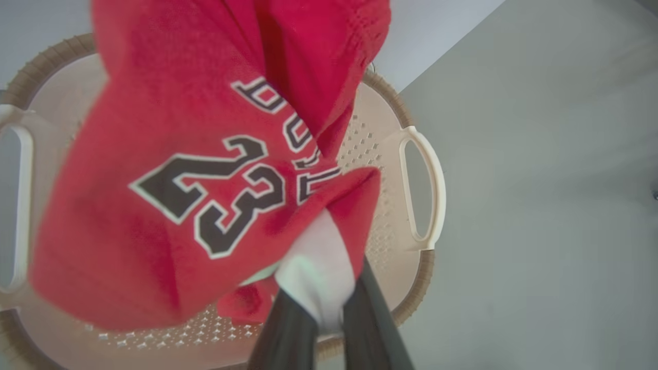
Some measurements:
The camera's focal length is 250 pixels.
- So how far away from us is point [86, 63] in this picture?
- 15.7 centimeters
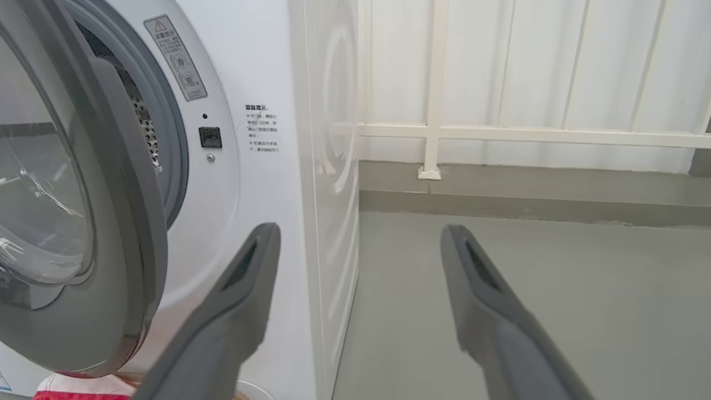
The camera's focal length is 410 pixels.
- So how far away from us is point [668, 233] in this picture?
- 119.5 centimeters
